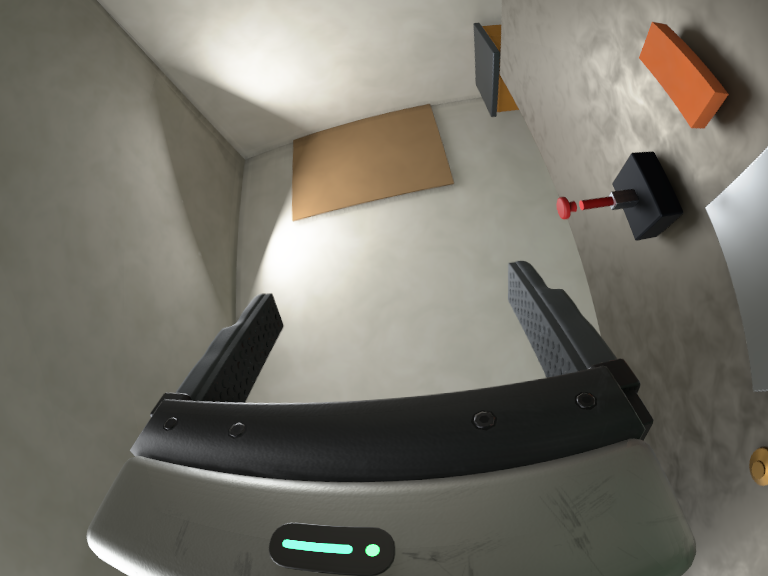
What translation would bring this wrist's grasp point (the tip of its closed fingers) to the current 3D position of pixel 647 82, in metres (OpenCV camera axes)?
(0.423, -0.335, 0.188)

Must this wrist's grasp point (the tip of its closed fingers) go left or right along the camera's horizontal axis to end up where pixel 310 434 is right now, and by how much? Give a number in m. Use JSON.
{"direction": "left", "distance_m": 0.017}

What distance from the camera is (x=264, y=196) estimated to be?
2.944 metres

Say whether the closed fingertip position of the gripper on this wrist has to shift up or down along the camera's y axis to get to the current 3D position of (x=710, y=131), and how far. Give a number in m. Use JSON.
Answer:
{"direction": "up", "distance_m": 0.211}

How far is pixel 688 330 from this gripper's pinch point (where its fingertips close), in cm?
56.2

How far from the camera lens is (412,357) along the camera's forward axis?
7.384 feet

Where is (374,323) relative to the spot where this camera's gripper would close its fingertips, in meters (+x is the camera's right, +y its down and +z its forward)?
(-0.071, 0.251, 2.223)

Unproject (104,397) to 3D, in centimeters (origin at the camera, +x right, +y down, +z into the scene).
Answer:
(-146.6, 57.4, 123.6)

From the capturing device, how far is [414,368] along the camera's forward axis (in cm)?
222.7

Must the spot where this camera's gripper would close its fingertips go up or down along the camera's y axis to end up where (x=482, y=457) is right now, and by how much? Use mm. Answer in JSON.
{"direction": "down", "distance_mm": 24}

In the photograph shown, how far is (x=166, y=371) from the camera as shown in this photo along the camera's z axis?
5.741 ft

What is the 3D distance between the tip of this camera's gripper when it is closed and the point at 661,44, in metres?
0.491

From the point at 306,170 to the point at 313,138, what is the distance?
396 millimetres

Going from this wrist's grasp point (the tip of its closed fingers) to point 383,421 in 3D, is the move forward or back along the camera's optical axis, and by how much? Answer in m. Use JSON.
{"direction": "back", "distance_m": 0.093}

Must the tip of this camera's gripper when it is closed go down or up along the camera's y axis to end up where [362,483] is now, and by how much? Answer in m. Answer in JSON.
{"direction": "down", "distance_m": 0.029}

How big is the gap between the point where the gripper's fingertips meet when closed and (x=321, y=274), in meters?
2.476

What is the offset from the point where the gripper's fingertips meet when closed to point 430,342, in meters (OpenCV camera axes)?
(0.318, 0.372, 2.099)

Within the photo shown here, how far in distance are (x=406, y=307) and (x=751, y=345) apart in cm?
215.2

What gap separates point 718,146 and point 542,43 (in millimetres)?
607

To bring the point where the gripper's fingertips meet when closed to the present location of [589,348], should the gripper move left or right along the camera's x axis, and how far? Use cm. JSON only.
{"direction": "right", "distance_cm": 5.7}
